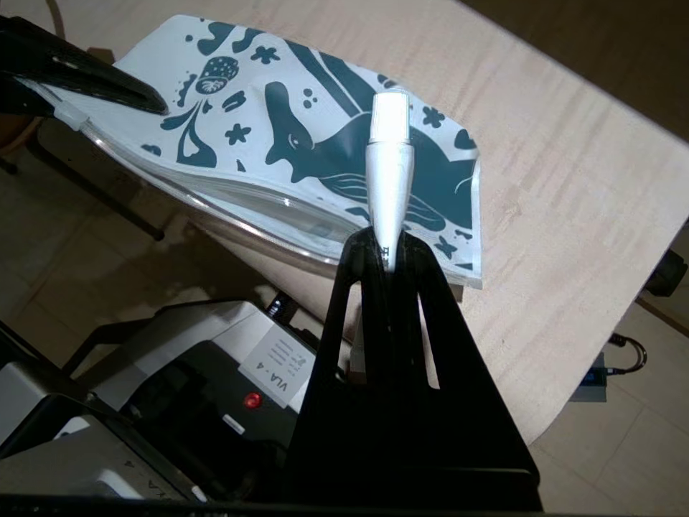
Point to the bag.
(287, 136)

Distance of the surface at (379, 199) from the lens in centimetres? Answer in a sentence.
It's roughly 11.3 centimetres from the lens.

